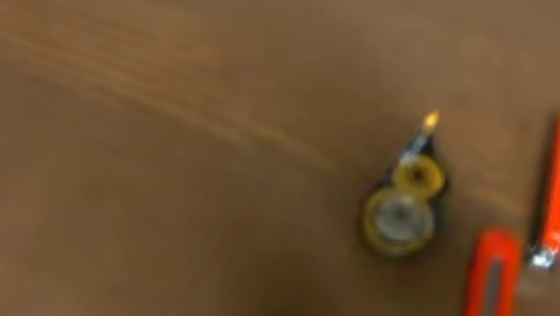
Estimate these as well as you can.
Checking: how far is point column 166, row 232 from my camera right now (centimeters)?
36.7
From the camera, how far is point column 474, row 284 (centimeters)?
34.5
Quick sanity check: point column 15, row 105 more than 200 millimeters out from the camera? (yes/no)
yes
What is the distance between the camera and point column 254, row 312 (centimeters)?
34.5
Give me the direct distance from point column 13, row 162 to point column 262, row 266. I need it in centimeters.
14.7
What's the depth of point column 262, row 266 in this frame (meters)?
0.358
